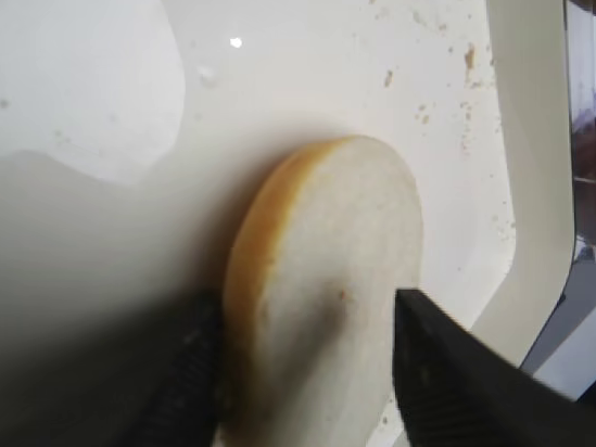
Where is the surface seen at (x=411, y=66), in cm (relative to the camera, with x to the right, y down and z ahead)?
(3.6, -5.0, 16.7)

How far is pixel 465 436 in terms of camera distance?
0.212 feet

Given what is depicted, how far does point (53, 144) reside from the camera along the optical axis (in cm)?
9.8

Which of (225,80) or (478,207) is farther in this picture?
(478,207)

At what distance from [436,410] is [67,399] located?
2.98 inches

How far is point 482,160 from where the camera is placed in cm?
21.5

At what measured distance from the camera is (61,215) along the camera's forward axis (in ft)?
0.334

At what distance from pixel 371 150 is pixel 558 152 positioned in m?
0.124

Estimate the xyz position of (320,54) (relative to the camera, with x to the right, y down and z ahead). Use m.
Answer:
(0.006, -0.044, 0.138)

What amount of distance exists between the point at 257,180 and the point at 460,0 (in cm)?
10.1

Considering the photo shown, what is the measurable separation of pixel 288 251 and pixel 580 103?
0.162 metres

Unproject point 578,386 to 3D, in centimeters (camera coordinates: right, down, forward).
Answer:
(25.3, 14.8, 48.6)

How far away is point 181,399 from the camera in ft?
0.245

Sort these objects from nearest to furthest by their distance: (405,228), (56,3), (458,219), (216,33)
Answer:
(56,3)
(216,33)
(405,228)
(458,219)

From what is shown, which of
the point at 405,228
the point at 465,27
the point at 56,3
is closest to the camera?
the point at 56,3

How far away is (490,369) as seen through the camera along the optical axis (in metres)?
0.082

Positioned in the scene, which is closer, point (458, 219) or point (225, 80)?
point (225, 80)

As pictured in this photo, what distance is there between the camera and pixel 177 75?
4.38 inches

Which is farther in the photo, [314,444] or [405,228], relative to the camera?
[405,228]

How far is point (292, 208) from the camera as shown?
11.1 cm

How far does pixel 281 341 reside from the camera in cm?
11.2

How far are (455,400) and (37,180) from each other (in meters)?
0.079

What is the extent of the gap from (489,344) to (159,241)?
17.8 centimetres
